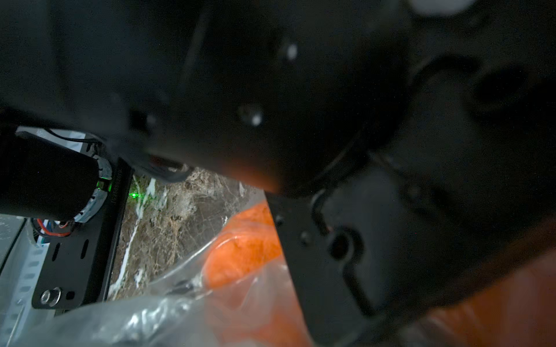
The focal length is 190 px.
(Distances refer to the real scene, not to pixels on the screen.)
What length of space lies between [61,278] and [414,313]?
271 mm

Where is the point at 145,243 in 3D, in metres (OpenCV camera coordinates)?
(-0.115, 0.054, 0.171)

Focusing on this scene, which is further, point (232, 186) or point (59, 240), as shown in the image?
point (59, 240)

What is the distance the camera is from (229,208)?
155 mm

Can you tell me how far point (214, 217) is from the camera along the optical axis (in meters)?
0.157

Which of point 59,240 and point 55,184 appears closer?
point 55,184

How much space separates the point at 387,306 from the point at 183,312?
0.279 feet

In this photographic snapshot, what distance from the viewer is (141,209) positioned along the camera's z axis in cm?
18.5

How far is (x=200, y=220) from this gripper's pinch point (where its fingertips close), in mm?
92

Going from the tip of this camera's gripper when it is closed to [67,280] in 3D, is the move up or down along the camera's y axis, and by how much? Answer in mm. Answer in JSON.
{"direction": "down", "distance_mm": 35}

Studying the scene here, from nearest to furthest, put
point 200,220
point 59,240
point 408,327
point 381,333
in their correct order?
point 381,333, point 408,327, point 200,220, point 59,240

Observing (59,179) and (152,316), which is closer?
(152,316)

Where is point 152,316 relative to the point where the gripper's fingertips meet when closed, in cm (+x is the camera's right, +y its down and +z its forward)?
(-4.7, -0.2, -2.2)

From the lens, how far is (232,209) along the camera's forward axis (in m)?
0.154

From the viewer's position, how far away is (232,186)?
0.526ft

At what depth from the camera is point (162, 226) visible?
0.561 feet

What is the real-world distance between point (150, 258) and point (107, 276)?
49 millimetres

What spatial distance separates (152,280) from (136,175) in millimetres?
103

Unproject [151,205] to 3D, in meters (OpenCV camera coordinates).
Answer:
(-0.116, 0.024, 0.182)

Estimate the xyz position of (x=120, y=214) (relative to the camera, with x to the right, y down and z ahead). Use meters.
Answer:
(-0.154, 0.033, 0.193)

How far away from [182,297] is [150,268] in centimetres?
10.4

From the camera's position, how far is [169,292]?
146 millimetres

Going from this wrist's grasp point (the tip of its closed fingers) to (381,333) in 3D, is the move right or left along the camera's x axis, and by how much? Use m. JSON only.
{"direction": "right", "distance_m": 0.018}

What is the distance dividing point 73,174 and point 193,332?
182 mm

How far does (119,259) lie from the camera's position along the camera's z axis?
175 millimetres

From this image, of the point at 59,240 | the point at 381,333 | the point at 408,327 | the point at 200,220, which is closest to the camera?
the point at 381,333

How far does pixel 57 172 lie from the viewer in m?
0.171
